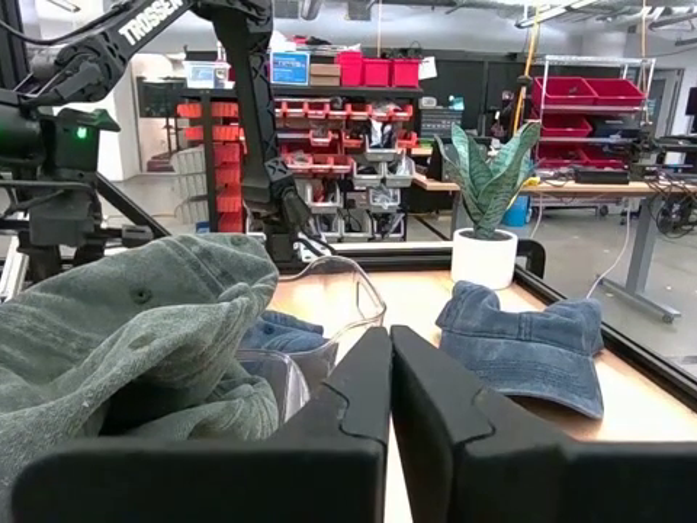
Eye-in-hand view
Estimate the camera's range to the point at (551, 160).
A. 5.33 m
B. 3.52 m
B. 3.52 m
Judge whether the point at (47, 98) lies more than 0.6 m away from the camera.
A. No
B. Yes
A. No
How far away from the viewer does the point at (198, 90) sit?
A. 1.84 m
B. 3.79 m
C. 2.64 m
C. 2.64 m
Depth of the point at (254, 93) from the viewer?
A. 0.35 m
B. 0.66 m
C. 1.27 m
B. 0.66 m
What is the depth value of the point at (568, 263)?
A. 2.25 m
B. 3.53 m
B. 3.53 m
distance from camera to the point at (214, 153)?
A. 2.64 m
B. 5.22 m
A. 2.64 m
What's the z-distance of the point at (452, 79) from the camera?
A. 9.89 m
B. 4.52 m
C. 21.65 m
B. 4.52 m
